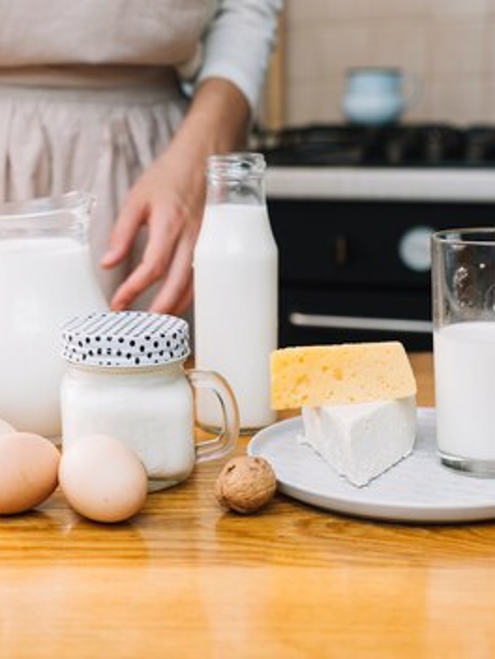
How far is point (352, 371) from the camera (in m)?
0.74
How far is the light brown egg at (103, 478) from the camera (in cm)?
68.0
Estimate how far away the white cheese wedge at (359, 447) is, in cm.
73.3
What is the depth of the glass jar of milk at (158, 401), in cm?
72.5
